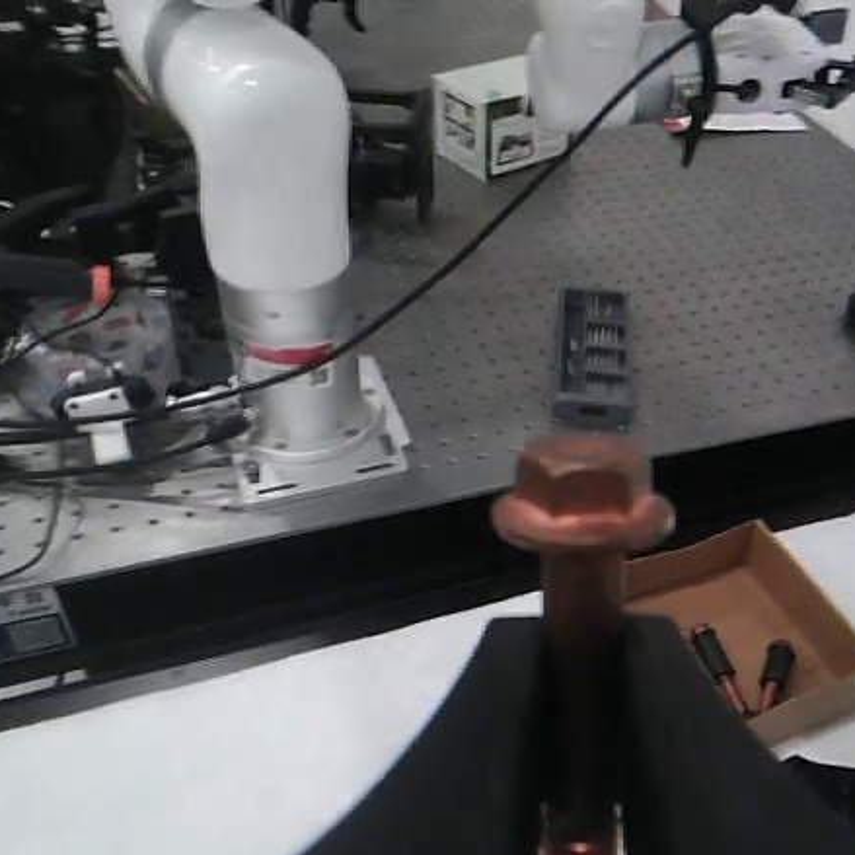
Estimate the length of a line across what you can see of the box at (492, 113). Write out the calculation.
Physical size ≈ 12.4 cm
Endpoints: (477, 64), (510, 170)
Size in the image = sqrt((510 - 477)^2 + (170 - 64)^2) = 111 px
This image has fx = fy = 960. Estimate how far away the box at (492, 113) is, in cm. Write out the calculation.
Distance from the camera = focal length * physical size / size in the image = 960 * 12.4 / 111 = 107.2 cm
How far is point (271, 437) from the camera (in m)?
0.725
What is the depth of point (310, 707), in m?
0.643
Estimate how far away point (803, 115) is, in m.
1.319
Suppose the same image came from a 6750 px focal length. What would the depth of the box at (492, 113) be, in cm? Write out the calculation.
Distance from the camera = focal length * physical size / size in the image = 6750 * 12.4 / 111 = 754.1 cm
